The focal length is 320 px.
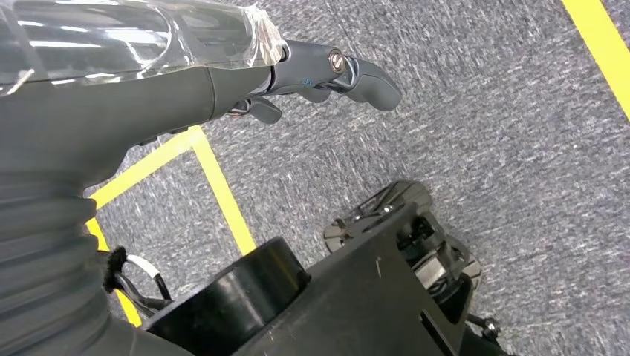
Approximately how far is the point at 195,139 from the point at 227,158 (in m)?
0.088

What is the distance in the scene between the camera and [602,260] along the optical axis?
48.1 centimetres

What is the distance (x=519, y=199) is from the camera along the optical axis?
1.662 ft

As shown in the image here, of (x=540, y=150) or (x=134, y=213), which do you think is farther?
(x=134, y=213)

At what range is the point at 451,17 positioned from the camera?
19.89 inches

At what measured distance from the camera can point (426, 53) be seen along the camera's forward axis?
0.525 metres

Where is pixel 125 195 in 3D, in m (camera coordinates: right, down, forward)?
(-0.447, 0.035, 0.753)

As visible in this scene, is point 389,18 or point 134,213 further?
point 134,213

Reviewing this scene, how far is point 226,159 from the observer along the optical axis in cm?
66.2

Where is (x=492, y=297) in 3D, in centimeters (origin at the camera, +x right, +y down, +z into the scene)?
(29.9, 19.6, 53.5)

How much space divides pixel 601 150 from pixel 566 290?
0.220 metres

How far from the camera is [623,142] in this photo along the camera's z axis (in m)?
0.457

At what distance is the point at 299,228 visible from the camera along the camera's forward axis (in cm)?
62.9

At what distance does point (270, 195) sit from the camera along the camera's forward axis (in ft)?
2.097

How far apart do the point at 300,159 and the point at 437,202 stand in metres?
0.258

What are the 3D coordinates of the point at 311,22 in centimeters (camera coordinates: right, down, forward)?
(-0.6, -28.5, 57.6)

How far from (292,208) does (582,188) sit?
0.473 meters

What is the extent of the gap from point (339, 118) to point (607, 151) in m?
0.407

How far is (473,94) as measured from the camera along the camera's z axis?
511mm

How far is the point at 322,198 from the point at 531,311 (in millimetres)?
394
